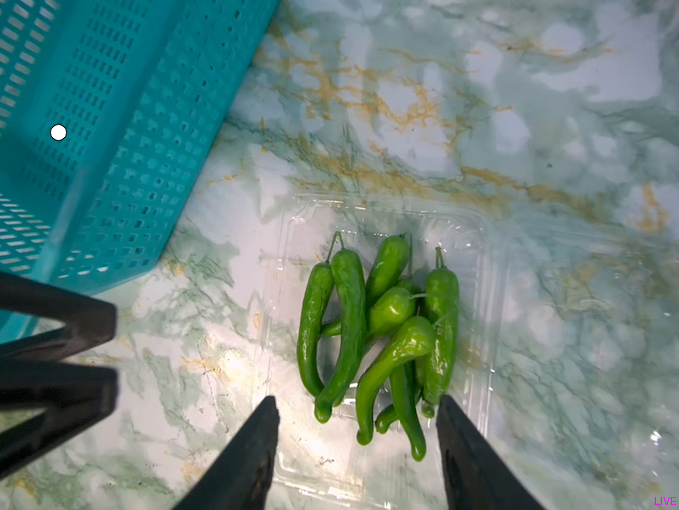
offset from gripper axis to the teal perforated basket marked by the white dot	left: 11.7 inches and up: 2.3 inches
